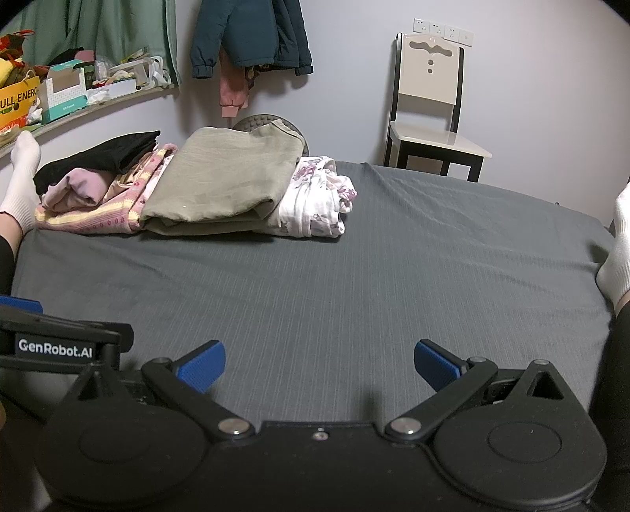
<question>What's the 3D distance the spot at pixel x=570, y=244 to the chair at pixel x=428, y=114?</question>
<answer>roughly 123.9 centimeters</answer>
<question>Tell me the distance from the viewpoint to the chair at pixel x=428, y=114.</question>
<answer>roughly 129.2 centimeters</answer>
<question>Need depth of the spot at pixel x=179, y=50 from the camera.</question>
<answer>roughly 88.1 centimeters</answer>
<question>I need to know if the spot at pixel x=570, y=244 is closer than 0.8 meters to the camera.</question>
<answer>yes</answer>
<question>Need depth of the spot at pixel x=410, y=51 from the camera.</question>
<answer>roughly 109.6 centimeters</answer>
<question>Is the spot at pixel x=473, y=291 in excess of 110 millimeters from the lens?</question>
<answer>yes</answer>
